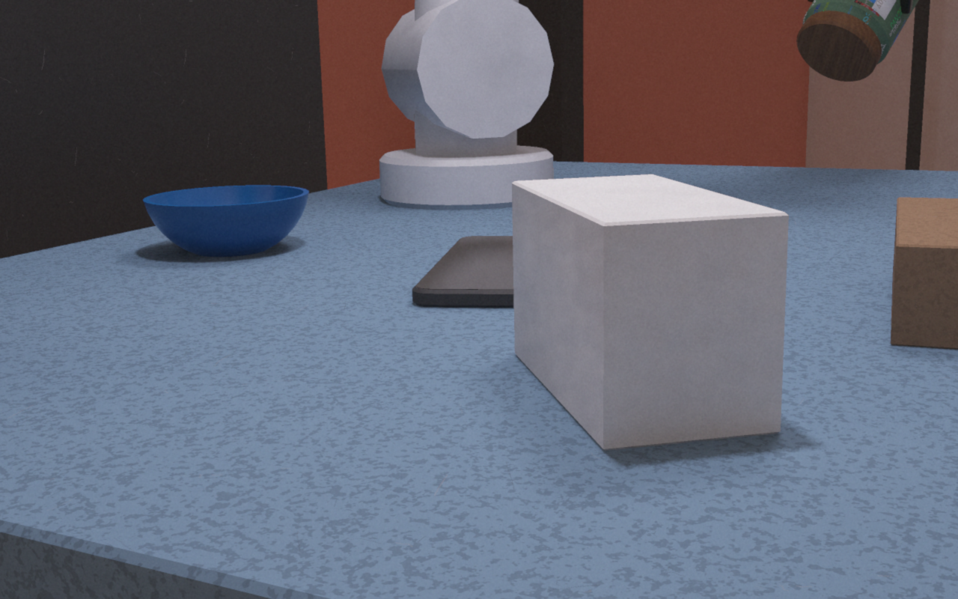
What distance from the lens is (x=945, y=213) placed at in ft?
1.507

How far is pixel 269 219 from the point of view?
1.962 ft

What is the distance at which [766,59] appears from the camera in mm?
4013

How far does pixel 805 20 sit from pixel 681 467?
0.711 meters

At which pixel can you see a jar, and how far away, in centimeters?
(849, 36), 87.0 centimeters

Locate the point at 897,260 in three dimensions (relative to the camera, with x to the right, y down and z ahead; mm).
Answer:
(150, -14, 394)

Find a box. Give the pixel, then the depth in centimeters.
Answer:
[651, 307], 29.7 centimeters

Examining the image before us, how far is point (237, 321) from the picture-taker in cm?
46.3

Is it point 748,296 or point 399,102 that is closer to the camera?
point 748,296

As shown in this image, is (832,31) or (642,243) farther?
(832,31)

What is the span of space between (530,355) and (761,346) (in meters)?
0.095

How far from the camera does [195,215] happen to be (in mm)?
585

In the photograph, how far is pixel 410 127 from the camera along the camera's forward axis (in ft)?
10.670

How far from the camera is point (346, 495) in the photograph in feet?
0.911

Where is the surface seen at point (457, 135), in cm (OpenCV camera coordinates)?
(-1.5, -11.8, 78.8)

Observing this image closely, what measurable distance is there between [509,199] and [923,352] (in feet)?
1.373

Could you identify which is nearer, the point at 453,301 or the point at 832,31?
the point at 453,301

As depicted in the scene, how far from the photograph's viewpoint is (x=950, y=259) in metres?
0.388

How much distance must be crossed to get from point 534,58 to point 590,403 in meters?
0.503
